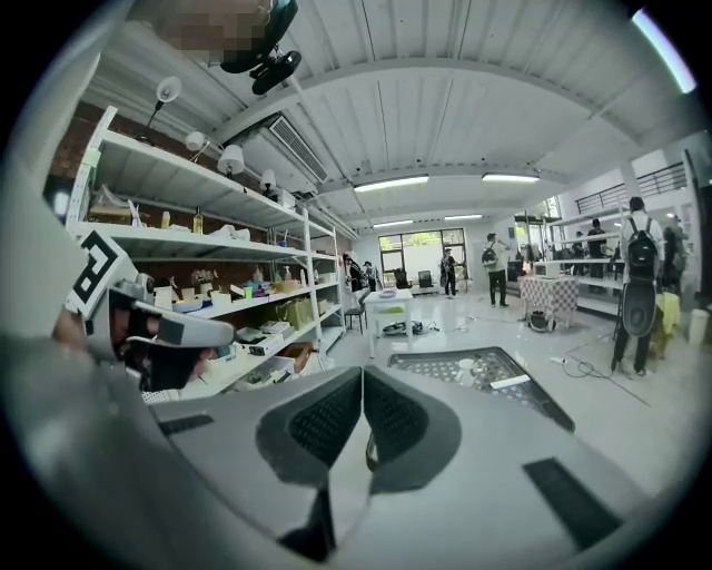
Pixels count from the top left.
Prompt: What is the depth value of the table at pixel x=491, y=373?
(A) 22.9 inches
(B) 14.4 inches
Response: A

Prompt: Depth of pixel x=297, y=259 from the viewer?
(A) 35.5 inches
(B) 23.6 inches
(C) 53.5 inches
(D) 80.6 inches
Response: D

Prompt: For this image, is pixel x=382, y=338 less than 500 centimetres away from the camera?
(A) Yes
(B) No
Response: A

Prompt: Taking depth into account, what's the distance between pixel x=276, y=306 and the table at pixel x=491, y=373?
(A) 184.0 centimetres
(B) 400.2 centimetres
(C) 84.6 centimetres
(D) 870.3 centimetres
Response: A

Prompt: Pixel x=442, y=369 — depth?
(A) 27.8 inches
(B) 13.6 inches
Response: A

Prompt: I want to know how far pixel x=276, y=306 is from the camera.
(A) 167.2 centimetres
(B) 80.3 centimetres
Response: A

